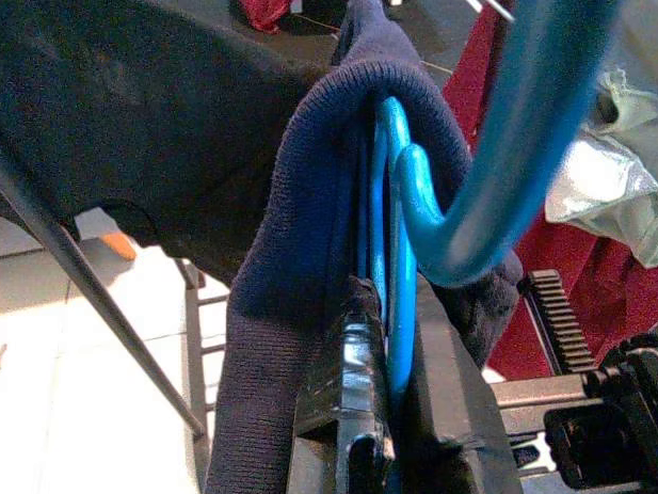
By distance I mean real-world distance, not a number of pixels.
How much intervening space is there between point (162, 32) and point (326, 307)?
12.9 cm

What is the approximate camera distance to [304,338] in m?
0.109

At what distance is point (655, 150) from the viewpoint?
13.93 inches

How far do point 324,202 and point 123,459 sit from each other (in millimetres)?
795

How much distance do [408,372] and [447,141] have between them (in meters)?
0.064

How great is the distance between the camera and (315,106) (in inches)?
3.55

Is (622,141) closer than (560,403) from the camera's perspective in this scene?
No

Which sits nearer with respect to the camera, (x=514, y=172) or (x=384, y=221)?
(x=514, y=172)

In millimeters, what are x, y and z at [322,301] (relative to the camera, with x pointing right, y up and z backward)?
(-2, -14, -108)

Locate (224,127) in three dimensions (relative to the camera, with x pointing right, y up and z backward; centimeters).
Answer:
(-4.7, 5.4, -19.5)

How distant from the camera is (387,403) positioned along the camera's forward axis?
0.062m

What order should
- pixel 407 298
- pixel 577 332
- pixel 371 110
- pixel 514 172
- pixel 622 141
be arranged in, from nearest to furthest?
pixel 514 172 → pixel 407 298 → pixel 371 110 → pixel 577 332 → pixel 622 141

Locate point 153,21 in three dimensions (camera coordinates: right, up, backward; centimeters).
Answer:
(-6.6, 8.5, -16.2)

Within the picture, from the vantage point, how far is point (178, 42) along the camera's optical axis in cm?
16.5

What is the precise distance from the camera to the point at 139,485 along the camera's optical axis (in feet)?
2.263

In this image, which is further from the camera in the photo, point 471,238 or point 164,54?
point 164,54

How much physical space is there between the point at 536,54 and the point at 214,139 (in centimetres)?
17.8

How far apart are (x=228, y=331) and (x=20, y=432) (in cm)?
88.7

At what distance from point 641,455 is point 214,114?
19.4 centimetres

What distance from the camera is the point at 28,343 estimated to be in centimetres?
86.8

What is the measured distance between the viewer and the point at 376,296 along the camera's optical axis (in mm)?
79

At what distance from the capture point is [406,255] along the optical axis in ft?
0.215

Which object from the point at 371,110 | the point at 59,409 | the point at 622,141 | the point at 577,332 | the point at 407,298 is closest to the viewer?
the point at 407,298
